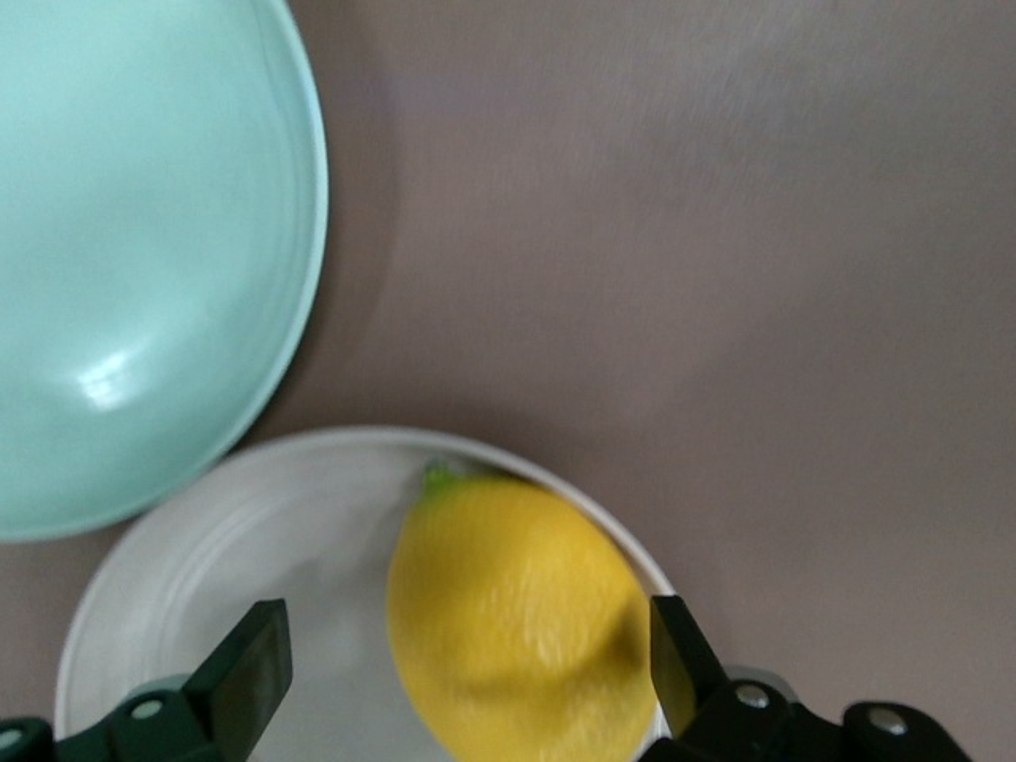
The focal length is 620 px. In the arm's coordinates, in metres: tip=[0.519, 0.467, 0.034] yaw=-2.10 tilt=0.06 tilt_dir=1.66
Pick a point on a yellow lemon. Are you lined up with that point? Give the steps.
Yellow lemon: at (516, 619)
Where the gripper would land: (471, 607)
Offset right in the picture ≈ 0.013 m
Offset up in the picture ≈ 0.009 m
Picture right, in the arm's axes = (cos(yaw), sin(yaw)) = (cos(-2.10), sin(-2.10)) = (-0.505, -0.863)
Picture up, in the arm's axes = (-sin(yaw), cos(yaw)) = (0.863, -0.505)
Move = offset right × picture right + offset up × picture up = 0.013 × (-0.505, -0.863) + 0.009 × (0.863, -0.505) = (0.001, -0.016) m
Goal = tip + move = (0.519, 0.467) + (0.001, -0.016) = (0.520, 0.451) m
Length of the move = √(0.001² + (-0.016)²) = 0.016 m
Lined up (within 0.02 m)? 0.016 < 0.02, so yes
